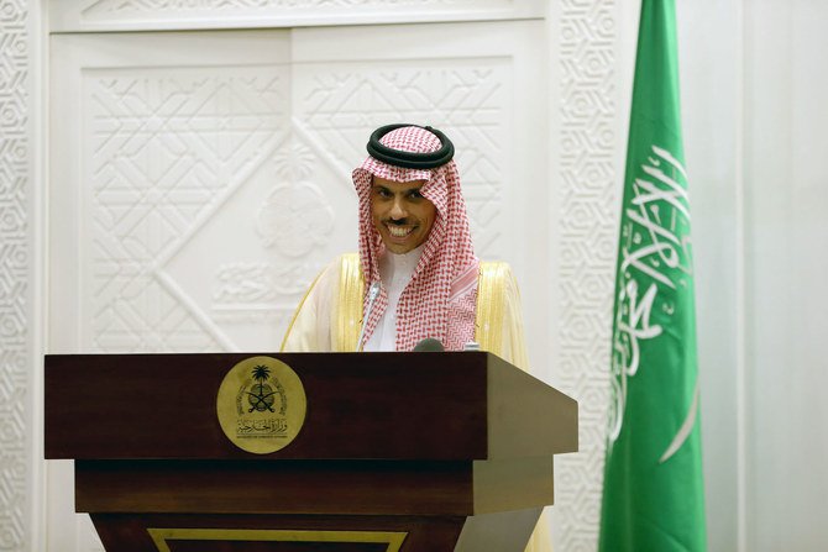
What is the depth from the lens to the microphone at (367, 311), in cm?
493.8
